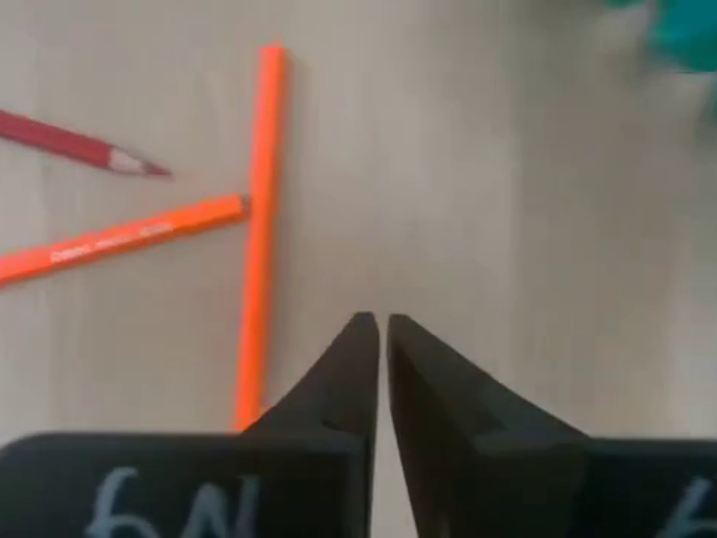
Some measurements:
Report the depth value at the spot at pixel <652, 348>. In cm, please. ~15 cm
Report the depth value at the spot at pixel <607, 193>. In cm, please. ~15 cm
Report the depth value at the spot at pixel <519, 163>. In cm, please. ~14 cm
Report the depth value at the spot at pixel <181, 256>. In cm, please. ~14 cm
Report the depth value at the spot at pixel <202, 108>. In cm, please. ~14 cm
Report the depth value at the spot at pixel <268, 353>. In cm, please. ~14 cm
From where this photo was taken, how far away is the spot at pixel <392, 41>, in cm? ~14 cm
